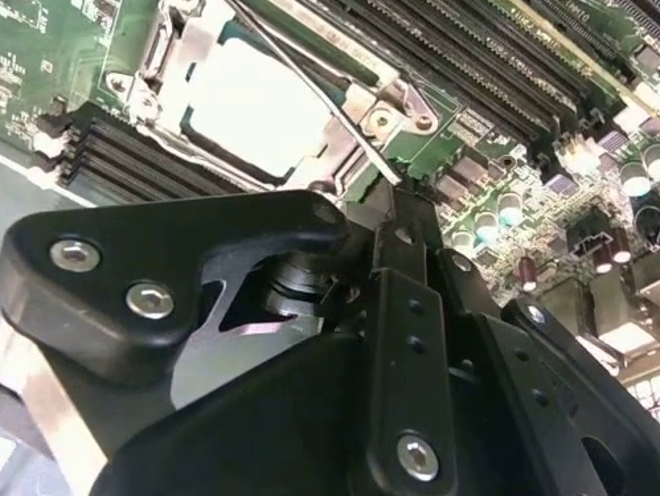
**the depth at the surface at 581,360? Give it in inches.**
4.1 in.

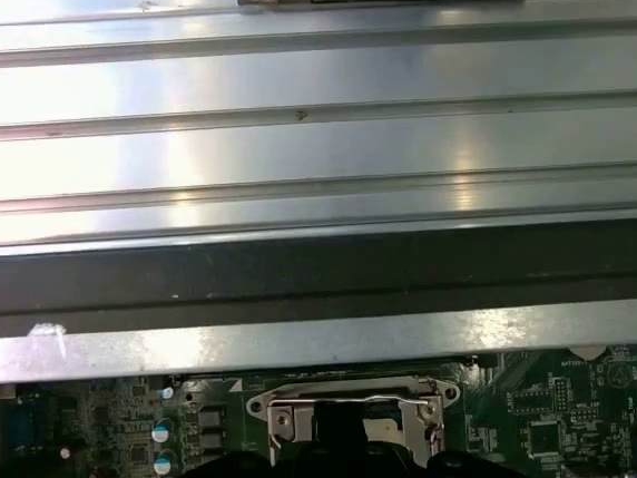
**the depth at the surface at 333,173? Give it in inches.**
9.8 in.

